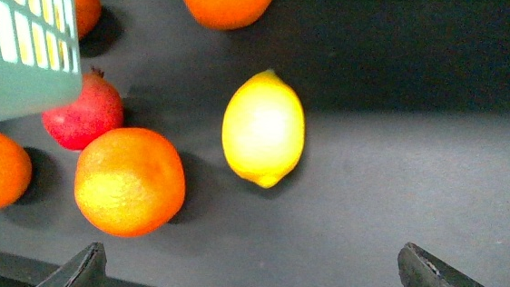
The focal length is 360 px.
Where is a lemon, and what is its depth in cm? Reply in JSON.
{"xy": [262, 129], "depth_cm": 27.0}
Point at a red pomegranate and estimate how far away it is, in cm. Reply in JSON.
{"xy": [83, 115], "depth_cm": 33.0}
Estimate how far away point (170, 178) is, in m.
0.296
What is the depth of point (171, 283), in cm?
33.0
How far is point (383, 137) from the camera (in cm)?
29.2
